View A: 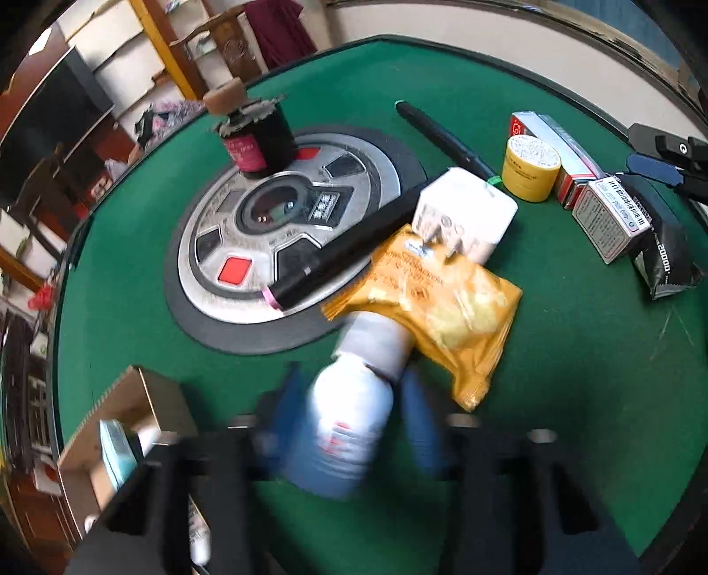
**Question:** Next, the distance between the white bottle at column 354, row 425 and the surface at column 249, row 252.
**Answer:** 13.6 cm

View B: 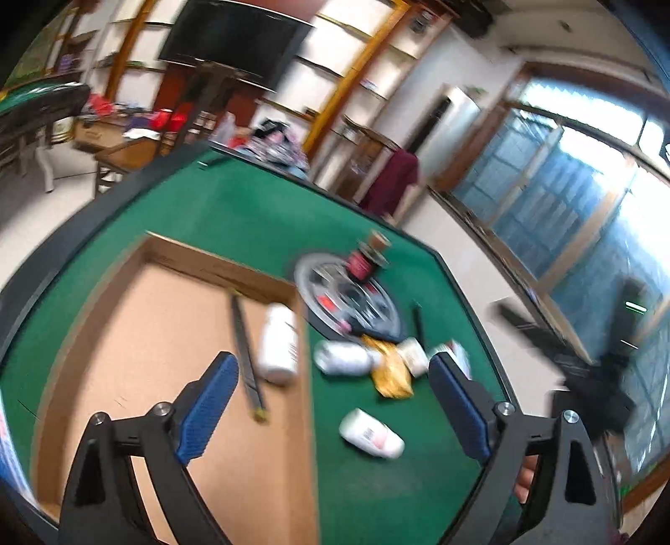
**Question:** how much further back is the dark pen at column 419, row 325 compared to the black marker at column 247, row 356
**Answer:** 22.3 cm

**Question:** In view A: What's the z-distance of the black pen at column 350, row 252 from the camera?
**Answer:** 14.5 cm

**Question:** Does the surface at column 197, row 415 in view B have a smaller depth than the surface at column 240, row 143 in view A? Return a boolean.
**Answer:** true

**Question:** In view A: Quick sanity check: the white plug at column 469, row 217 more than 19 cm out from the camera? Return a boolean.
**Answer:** false

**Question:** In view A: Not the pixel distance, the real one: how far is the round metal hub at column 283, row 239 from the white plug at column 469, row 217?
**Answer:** 11.8 cm

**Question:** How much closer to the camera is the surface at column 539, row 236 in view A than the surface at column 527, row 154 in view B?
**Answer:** 124.8 cm

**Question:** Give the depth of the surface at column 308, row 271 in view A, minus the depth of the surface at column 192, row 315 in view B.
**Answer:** -9.8 cm

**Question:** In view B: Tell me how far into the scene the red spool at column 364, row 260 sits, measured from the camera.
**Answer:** 43.7 cm

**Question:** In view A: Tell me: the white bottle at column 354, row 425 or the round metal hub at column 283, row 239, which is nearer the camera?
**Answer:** the white bottle

